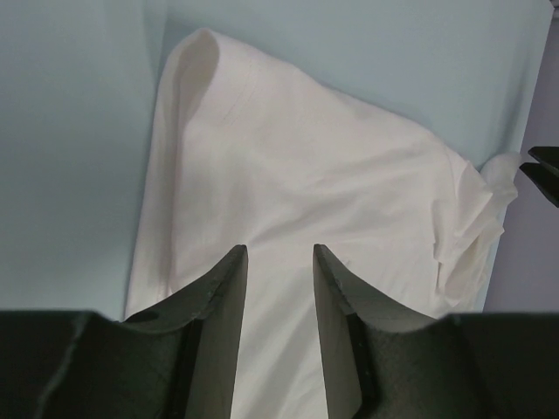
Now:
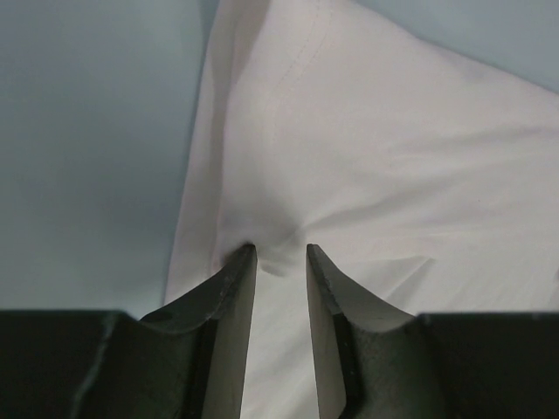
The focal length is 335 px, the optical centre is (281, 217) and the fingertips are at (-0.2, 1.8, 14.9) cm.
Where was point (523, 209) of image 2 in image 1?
[411, 215]
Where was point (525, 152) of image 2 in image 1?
[408, 170]
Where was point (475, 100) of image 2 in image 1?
[367, 132]
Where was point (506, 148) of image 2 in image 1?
[394, 168]
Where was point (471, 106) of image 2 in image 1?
[365, 137]
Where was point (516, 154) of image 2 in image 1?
[402, 172]
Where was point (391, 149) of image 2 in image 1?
[308, 173]
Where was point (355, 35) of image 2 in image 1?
[279, 81]
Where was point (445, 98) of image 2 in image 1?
[346, 130]
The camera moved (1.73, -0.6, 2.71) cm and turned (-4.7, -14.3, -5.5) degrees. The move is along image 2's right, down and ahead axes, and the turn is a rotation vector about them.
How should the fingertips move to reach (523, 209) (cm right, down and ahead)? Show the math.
In image 1: (411, 215)
Lens distortion: small
Without the rotation = (411, 215) rotated by (4.7, 14.3, 5.5) degrees = (521, 204)
Shift in y = 204 - 209 = -5 px, too small to triangulate
Depth ≈ 25.1 cm
Right of the camera ≈ 18.3 cm
Down from the camera ≈ -0.7 cm
From the fingertips = (right, down, depth) - fingertips = (18.3, -0.7, 25.1) - (-0.2, 1.8, 14.9) = (18.5, -2.5, 10.2) cm
If I closed now, would that point be between the fingertips? no
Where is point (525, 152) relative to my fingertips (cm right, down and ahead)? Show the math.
In image 1: (408, 170)
Lens distortion: small
Without the rotation = (408, 170) rotated by (4.7, 14.3, 5.5) degrees = (525, 151)
Shift in y = 151 - 152 = -1 px, too small to triangulate
Depth ≈ 22.4 cm
Right of the camera ≈ 16.5 cm
Down from the camera ≈ -4.5 cm
From the fingertips = (right, down, depth) - fingertips = (16.5, -4.5, 22.4) - (-0.2, 1.8, 14.9) = (16.7, -6.3, 7.5) cm
If I closed now, would that point be between the fingertips? no
